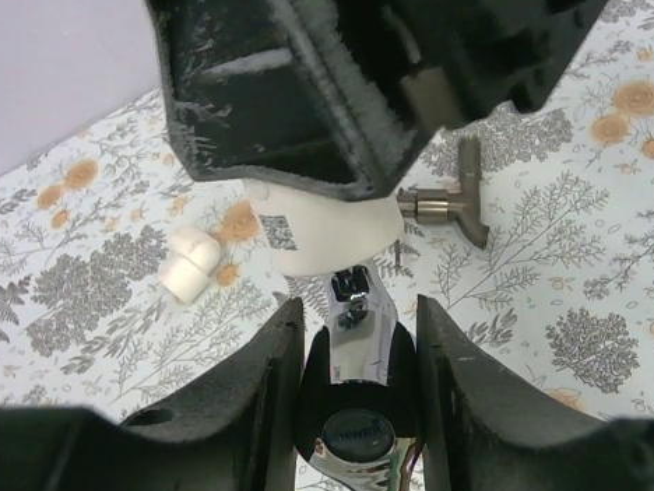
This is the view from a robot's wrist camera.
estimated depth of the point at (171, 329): 48 cm.
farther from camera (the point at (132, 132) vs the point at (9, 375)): The point at (132, 132).
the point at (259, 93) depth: 10 cm.
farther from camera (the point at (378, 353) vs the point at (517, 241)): The point at (517, 241).
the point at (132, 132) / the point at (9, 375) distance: 28 cm.
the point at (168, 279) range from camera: 47 cm.
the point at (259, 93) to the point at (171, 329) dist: 41 cm.
